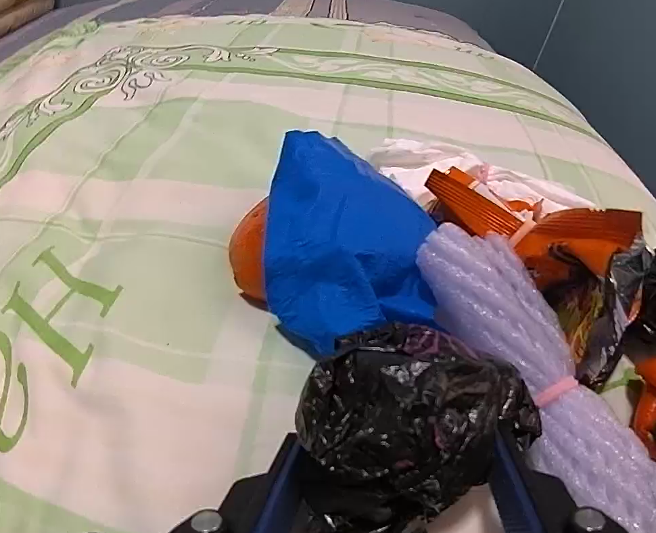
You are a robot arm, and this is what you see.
depth gap the surface at [548, 7] vs the surface at [352, 110] = 88.1cm
greater camera distance (the surface at [558, 122], the surface at [452, 355]) = the surface at [558, 122]
the surface at [469, 30] observed depth = 109.5cm
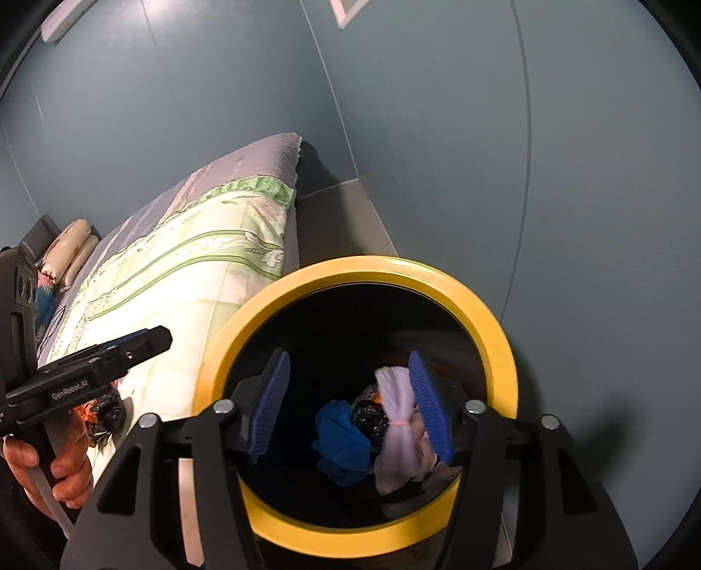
depth gap the surface at [362, 466] vs the surface at [548, 108] = 17.8cm
greater camera distance (the surface at [202, 76], the surface at [564, 369]) = the surface at [202, 76]
the surface at [268, 187] observed depth = 74.1cm
